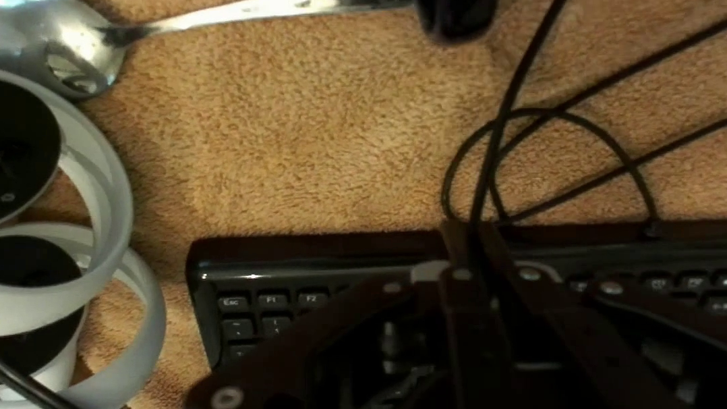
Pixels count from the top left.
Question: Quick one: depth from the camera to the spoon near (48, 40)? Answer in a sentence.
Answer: The spoon near (48, 40) has a depth from the camera of 19.2 cm.

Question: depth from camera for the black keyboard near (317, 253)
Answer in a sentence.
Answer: The black keyboard near (317, 253) sits 23.2 cm from the camera.

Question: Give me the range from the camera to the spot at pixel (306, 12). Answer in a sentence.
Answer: As far as I can tell, the spot at pixel (306, 12) is 19.1 cm from the camera.

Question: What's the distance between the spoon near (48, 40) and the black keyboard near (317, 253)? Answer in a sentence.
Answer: The 3D distance between the spoon near (48, 40) and the black keyboard near (317, 253) comes to 13.7 cm.

